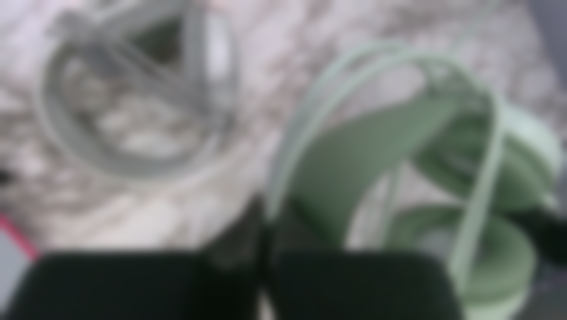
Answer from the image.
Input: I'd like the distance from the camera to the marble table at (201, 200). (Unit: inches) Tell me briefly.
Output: Maybe 13.7 inches.
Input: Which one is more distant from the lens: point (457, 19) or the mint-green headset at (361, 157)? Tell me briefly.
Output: Point (457, 19) sits farther back.
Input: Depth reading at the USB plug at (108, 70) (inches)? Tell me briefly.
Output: The depth is 9.7 inches.
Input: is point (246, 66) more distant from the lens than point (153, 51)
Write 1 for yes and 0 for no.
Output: 1
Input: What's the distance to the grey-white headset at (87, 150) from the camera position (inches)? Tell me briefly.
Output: I'd say 11.0 inches.
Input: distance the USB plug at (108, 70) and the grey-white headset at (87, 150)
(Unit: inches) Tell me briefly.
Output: I get 3.4 inches.
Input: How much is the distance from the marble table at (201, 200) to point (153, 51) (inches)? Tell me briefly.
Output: 7.0 inches
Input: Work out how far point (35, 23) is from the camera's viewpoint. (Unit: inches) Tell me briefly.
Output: About 12.2 inches.
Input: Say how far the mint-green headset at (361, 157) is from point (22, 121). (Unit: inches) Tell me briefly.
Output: It's about 14.0 inches.
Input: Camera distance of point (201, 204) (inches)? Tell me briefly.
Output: Depth: 13.7 inches.
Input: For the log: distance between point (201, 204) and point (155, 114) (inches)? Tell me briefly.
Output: Best guess: 4.7 inches.
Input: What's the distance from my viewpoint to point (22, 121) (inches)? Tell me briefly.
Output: I'd estimate 11.8 inches.
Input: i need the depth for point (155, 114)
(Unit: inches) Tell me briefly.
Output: Maybe 13.3 inches.
